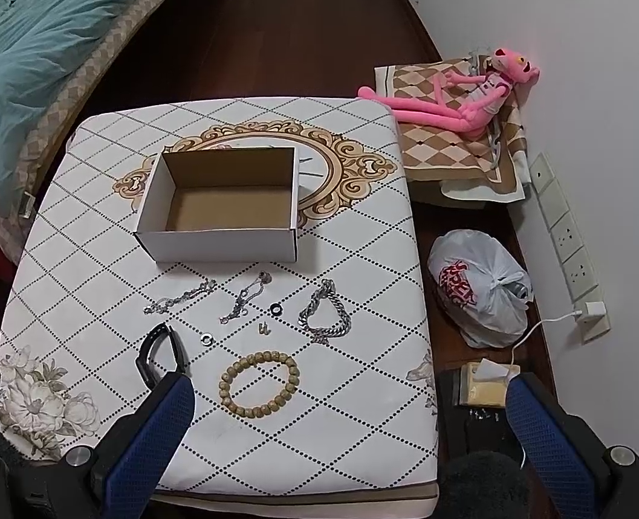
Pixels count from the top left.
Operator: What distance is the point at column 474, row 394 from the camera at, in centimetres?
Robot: It's about 70.4 cm away.
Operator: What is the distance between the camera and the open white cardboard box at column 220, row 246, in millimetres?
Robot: 401 mm from the camera.
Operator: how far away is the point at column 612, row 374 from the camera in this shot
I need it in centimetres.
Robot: The point at column 612, row 374 sits about 51.4 cm away.
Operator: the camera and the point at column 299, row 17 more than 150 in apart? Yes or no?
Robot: No
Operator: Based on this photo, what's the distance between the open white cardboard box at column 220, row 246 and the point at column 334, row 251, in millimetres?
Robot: Looks like 135 mm.
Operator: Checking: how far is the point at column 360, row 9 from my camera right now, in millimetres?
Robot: About 1692 mm from the camera.
